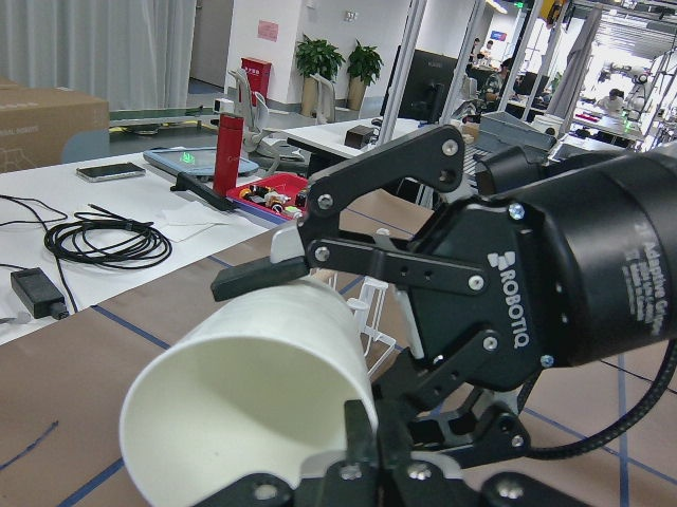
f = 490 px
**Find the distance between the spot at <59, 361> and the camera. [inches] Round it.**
Roughly 23 in from the viewpoint.

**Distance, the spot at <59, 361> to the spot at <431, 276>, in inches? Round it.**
roughly 22 in

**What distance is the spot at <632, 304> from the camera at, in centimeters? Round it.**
Around 17 cm.

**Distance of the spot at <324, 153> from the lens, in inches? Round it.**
Its depth is about 82 in.

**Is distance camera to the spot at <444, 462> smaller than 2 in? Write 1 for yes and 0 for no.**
0

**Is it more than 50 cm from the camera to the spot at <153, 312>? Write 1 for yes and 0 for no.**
1

